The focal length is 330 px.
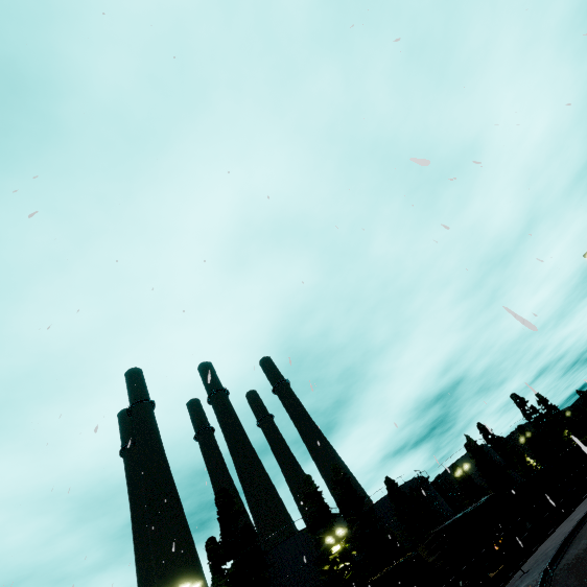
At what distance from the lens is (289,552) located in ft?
122

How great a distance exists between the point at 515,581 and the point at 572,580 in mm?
11352

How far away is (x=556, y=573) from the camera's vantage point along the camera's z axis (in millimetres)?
18912

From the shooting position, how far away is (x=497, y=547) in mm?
25017

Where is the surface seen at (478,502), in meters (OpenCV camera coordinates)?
(17.79, 20.16, 33.10)

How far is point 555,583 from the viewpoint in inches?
680

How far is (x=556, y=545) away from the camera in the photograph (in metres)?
24.4

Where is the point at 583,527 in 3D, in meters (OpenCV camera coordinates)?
(20.70, 16.75, 24.89)

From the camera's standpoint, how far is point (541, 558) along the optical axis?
79.5 feet

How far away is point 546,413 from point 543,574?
79.4m

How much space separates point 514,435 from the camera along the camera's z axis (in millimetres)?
77131

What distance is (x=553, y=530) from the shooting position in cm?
3458

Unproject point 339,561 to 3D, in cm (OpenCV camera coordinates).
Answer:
(434, 2577, 3240)

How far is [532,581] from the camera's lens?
19.8 m
